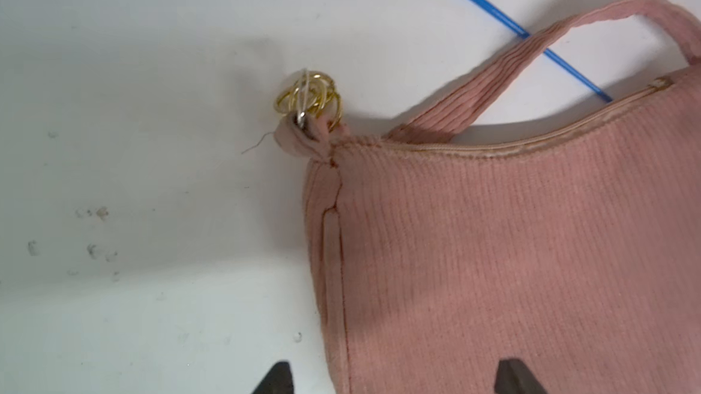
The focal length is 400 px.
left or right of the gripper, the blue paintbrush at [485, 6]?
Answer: right
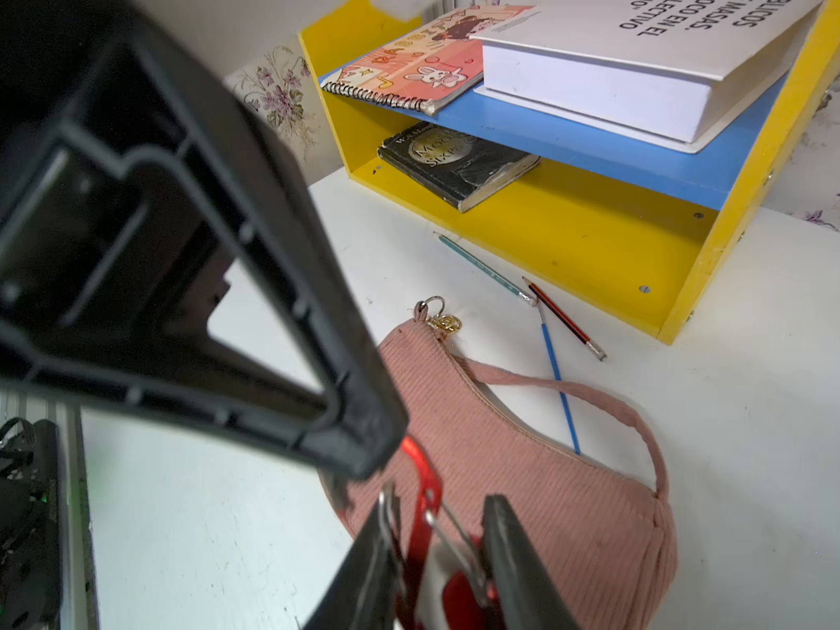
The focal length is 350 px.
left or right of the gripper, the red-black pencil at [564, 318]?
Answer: right
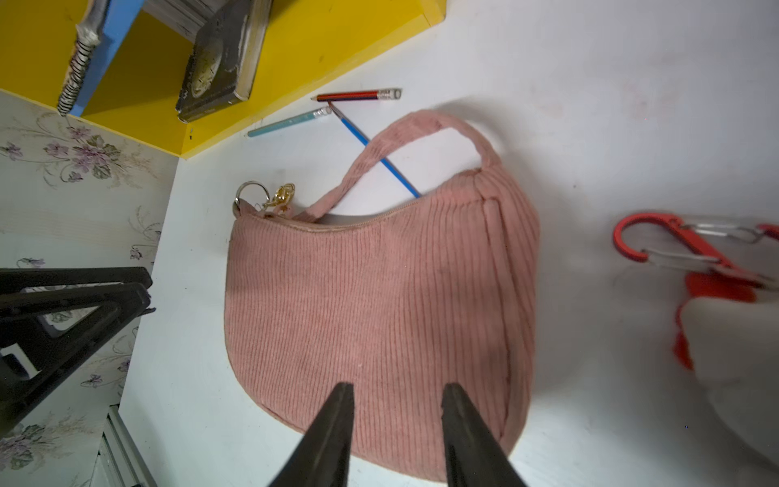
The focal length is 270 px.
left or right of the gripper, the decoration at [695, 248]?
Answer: right
